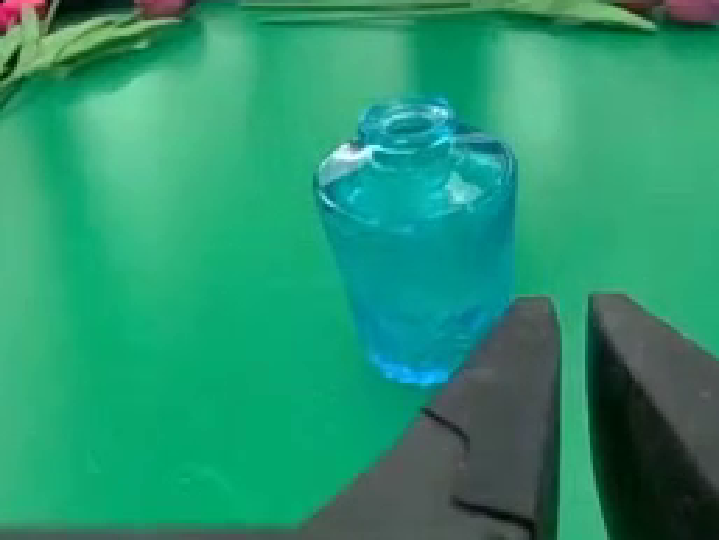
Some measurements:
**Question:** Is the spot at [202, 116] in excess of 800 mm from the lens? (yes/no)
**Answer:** No

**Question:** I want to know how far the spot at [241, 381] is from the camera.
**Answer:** About 359 mm

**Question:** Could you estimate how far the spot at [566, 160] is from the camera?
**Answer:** About 455 mm

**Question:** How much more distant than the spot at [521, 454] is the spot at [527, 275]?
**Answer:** About 318 mm

